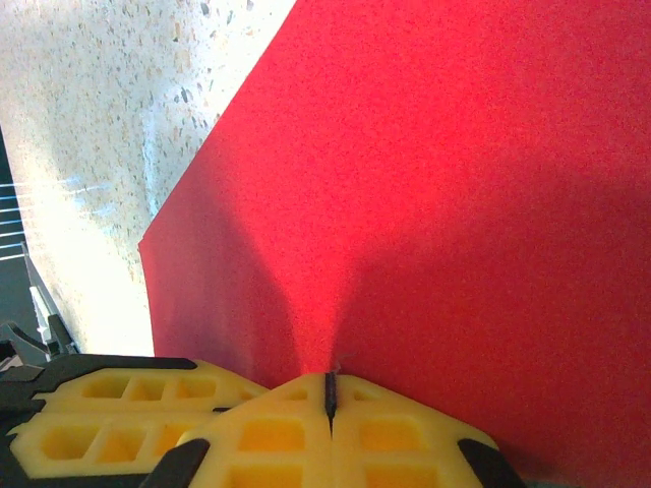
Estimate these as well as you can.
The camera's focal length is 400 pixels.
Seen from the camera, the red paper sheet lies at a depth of 0.064 meters.
